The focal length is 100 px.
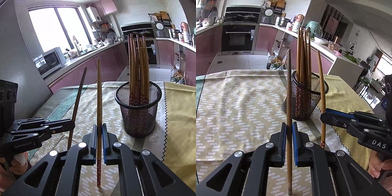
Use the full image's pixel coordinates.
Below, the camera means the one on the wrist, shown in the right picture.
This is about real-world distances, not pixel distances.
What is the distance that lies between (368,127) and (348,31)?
16.843 ft

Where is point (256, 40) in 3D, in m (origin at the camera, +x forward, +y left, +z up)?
(1.965, 0.854, 1.348)

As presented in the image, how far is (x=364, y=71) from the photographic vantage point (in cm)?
193.3

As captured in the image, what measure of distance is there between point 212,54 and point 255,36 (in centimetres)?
103.4

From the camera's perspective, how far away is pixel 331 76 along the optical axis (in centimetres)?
56.1

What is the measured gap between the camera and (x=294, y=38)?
49.67 inches

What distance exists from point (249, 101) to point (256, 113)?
0.134 ft

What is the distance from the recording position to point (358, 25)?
10.257ft

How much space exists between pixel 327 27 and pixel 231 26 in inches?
123.33

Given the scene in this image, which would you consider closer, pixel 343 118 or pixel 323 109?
pixel 343 118

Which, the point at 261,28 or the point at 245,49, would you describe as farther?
the point at 245,49

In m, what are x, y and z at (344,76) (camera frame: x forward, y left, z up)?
(0.942, -0.530, 0.224)

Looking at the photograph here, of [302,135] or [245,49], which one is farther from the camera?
[245,49]

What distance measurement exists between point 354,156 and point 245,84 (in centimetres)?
38.5

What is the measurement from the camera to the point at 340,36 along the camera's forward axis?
3524 mm

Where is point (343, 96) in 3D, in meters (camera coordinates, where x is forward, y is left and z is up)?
(0.433, -0.232, 0.009)

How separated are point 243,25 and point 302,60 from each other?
226.4 centimetres

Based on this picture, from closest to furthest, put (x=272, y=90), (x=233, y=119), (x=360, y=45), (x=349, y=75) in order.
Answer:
(x=233, y=119)
(x=272, y=90)
(x=349, y=75)
(x=360, y=45)

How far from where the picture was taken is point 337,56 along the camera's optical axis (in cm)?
77.5

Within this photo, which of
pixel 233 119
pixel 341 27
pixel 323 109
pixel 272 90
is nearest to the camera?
pixel 323 109

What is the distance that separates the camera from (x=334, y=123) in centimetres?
13.5

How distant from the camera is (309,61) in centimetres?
24.4

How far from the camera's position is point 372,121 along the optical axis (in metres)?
0.131
